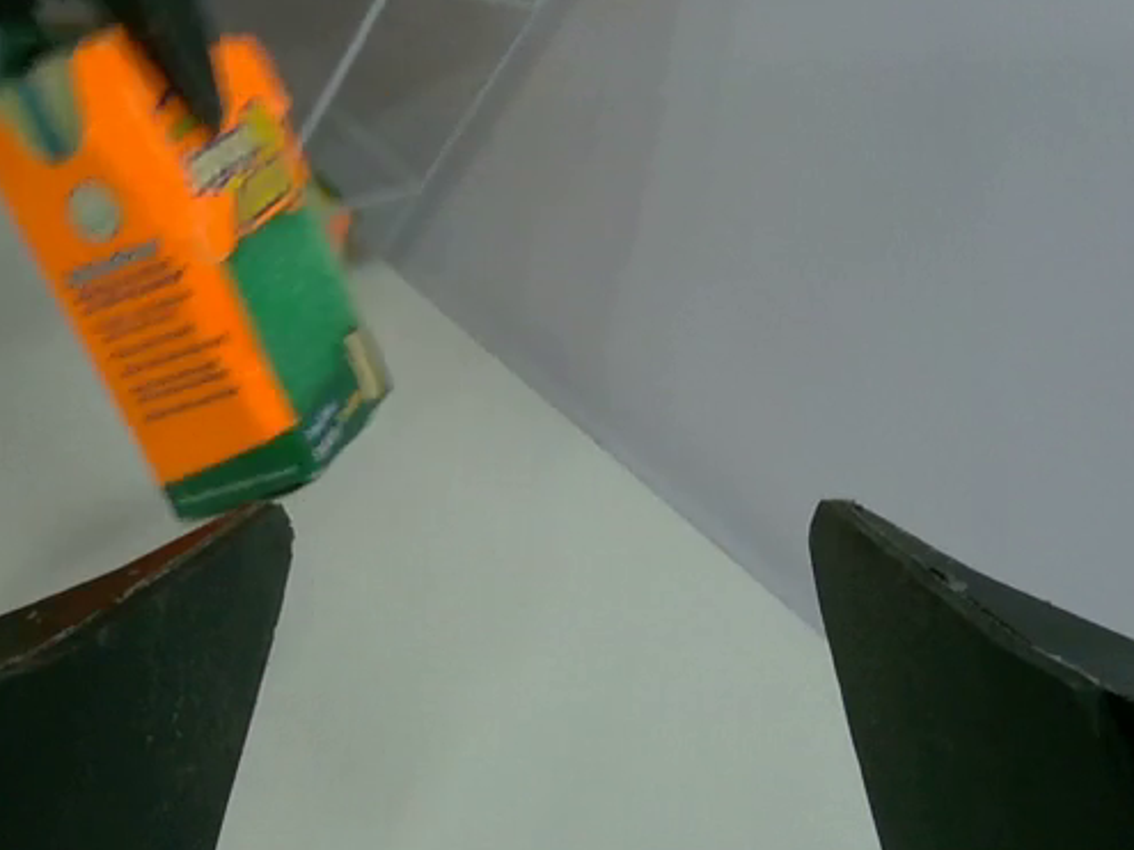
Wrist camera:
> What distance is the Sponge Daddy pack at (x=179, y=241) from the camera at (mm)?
216 mm
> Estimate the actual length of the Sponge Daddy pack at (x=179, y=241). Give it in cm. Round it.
12 cm
